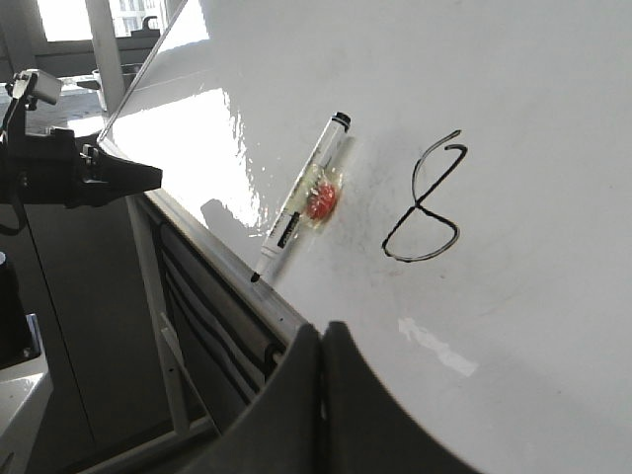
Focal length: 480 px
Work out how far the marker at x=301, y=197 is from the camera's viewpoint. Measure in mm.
352
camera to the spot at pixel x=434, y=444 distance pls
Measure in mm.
66
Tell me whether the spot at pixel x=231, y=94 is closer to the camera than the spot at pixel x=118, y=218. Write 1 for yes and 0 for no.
1
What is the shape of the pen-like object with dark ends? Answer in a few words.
Long, thin and cylindrical
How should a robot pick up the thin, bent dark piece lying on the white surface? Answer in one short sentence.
Pinch it gently with the fingertips close to the surface so it isn't bent further.
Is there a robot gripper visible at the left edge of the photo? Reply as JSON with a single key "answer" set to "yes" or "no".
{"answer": "yes"}
